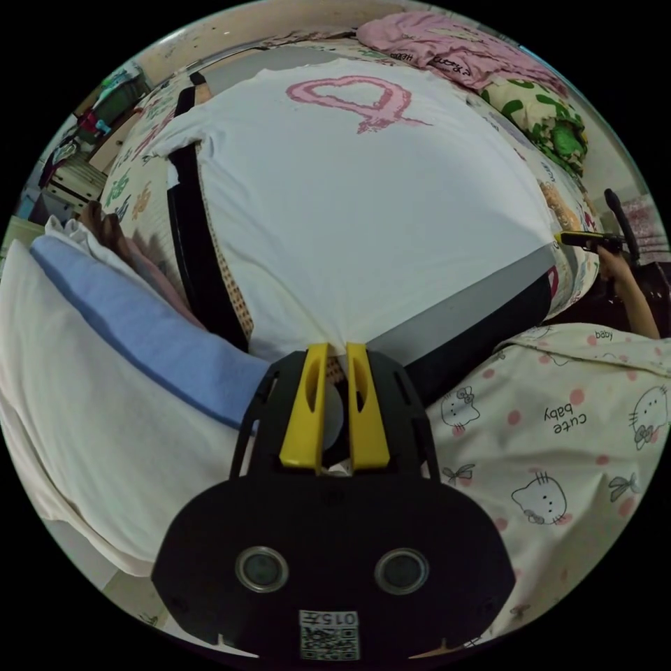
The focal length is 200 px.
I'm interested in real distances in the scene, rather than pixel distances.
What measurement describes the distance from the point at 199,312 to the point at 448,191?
0.414m

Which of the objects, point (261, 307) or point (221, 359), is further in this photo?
point (261, 307)

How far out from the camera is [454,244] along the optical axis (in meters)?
0.232

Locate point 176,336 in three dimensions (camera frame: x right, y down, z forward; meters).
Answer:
(-0.116, -0.004, 0.114)

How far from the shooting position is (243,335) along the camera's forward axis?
239 mm

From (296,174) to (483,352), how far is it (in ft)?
1.266

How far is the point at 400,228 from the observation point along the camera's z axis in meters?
0.228

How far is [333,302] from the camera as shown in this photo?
234mm

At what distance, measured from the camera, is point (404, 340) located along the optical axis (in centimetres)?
24.1

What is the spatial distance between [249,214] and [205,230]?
0.261 ft

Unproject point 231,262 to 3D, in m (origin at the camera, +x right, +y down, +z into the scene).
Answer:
(-0.141, -0.106, 0.226)

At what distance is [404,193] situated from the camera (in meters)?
0.224

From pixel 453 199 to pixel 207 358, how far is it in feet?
1.226

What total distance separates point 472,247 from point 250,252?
31.8 centimetres

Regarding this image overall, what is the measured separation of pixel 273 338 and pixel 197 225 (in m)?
0.229

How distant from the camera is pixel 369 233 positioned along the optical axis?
22.9 cm

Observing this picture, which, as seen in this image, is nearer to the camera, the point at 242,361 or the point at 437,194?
the point at 242,361

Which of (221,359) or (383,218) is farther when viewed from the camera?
(383,218)

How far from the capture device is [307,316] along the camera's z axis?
0.761 feet

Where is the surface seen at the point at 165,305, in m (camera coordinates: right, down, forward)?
(-0.141, -0.030, 0.122)

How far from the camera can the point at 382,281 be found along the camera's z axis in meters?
0.234
